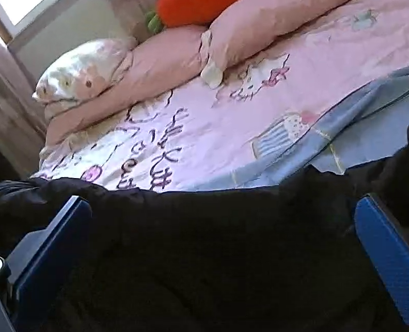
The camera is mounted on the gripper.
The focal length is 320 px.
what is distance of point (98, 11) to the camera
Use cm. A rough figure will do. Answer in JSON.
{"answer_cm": 112}
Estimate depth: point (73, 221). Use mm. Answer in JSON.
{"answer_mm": 113}
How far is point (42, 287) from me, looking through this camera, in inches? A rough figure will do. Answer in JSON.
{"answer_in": 3}
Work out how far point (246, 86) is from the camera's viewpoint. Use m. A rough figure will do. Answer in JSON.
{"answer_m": 0.68}
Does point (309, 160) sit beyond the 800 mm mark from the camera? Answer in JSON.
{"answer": false}
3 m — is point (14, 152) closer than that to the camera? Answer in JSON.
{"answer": true}
